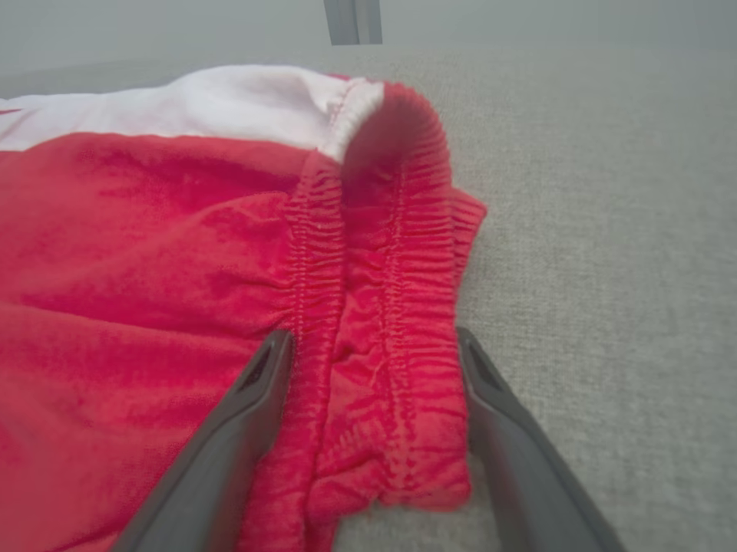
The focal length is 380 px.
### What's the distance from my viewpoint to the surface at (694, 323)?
9 cm

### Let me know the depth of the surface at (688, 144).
13 cm

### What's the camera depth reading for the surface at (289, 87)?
13 cm

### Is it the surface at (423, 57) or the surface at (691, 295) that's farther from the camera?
the surface at (423, 57)

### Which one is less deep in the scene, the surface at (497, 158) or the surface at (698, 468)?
the surface at (698, 468)

